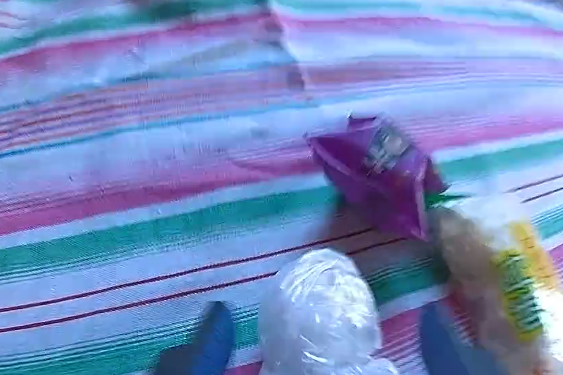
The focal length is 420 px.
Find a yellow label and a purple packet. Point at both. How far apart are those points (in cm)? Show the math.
Yellow label: at (511, 288), depth ~ 14.7 cm
Purple packet: at (374, 172), depth ~ 14.7 cm
Difference across the image ~ 6.9 cm
Depth difference = 14.7 - 14.7 = 0.0 cm
Total distance = sqrt(difference across the image**2 + depth difference**2) = sqrt(6.9**2 + 0.0**2) = 6.9 cm
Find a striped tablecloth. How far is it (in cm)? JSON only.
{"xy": [61, 146], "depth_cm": 15.4}
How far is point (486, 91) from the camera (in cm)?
24.2
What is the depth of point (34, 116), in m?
0.156
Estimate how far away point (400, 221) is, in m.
0.148
